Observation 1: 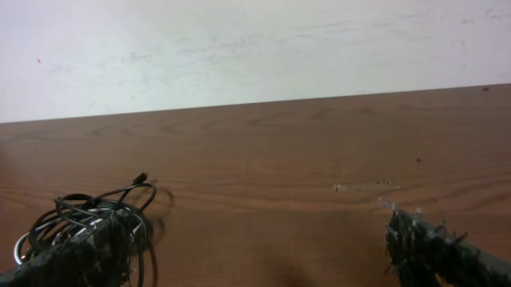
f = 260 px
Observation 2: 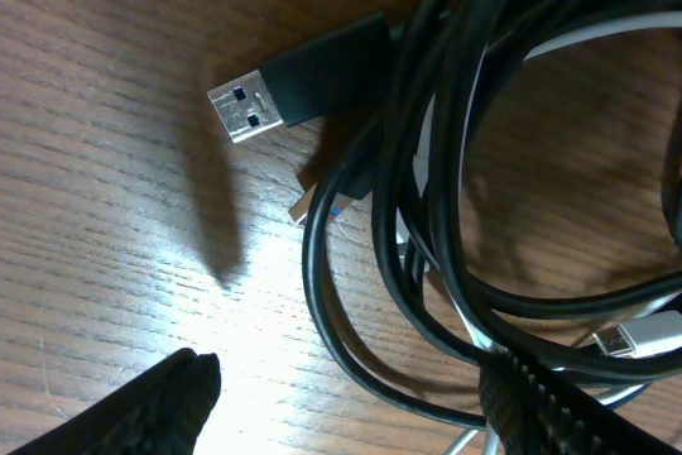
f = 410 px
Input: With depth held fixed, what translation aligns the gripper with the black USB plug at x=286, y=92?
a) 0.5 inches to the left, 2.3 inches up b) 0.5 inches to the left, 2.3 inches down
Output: a
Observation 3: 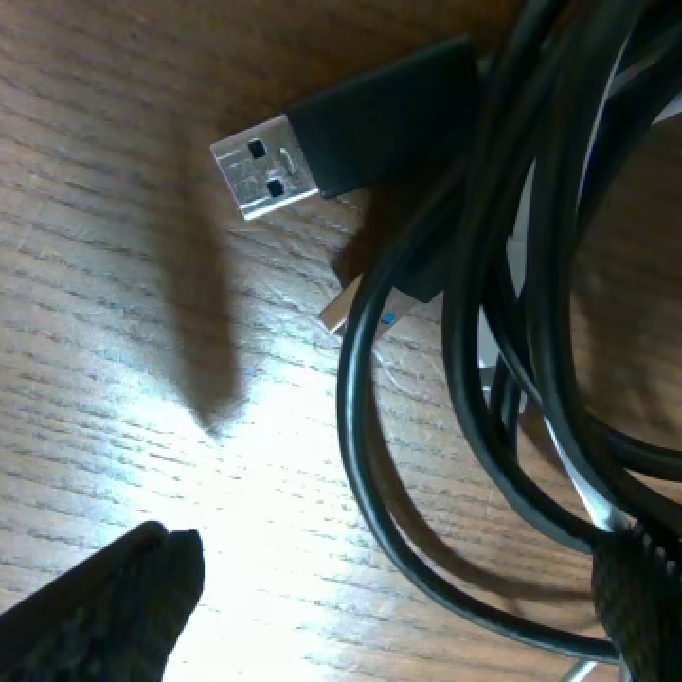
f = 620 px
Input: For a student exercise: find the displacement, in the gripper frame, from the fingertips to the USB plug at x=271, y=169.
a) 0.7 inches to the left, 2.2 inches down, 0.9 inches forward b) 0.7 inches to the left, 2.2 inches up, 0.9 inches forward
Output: b
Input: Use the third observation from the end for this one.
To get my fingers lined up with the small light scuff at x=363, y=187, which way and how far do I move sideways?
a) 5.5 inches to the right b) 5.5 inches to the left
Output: a
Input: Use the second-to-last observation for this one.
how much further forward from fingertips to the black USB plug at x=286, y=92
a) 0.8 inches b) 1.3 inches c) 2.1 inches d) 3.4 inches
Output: a
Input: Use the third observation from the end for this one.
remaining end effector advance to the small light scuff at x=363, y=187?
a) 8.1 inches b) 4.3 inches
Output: a
